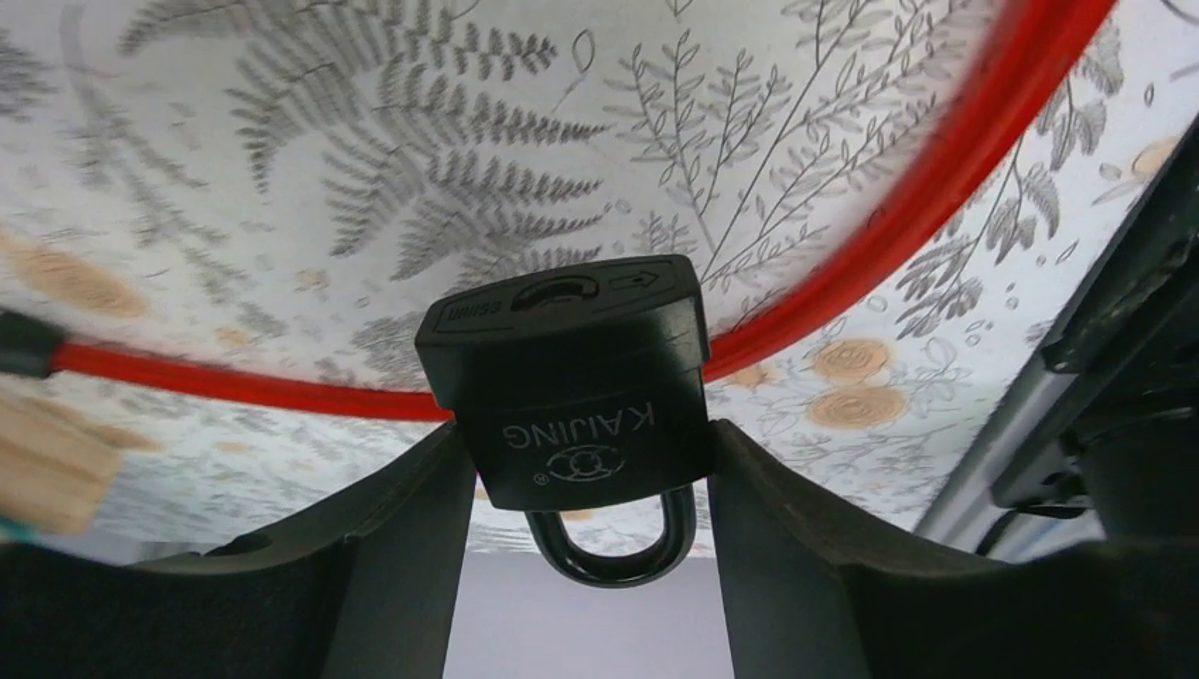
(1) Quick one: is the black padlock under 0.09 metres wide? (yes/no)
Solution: yes
